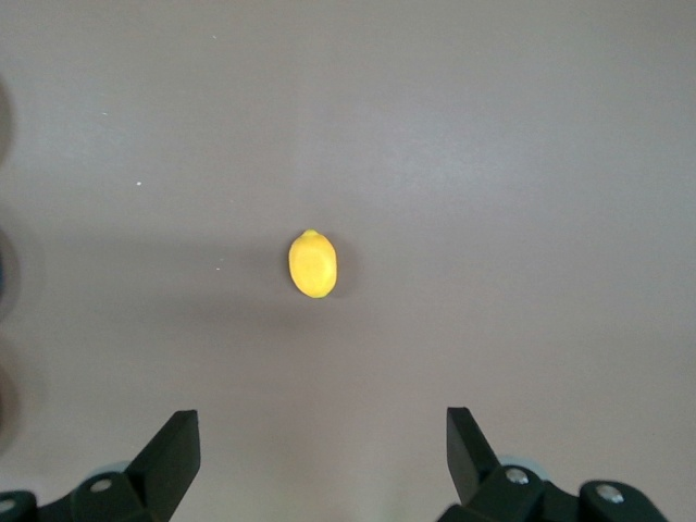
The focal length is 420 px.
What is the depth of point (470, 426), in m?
0.131
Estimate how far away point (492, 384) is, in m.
0.610
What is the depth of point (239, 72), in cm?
55.1
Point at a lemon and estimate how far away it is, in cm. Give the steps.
Location: (312, 255)
Edge pixels: (312, 230), (312, 297)
Size in the image = 297 - 230 = 67 px
Actual size ≈ 8.9 cm
Distance from the camera = focal length * actual size / size in the image = 420 * 8.9 / 67 = 55.8 cm
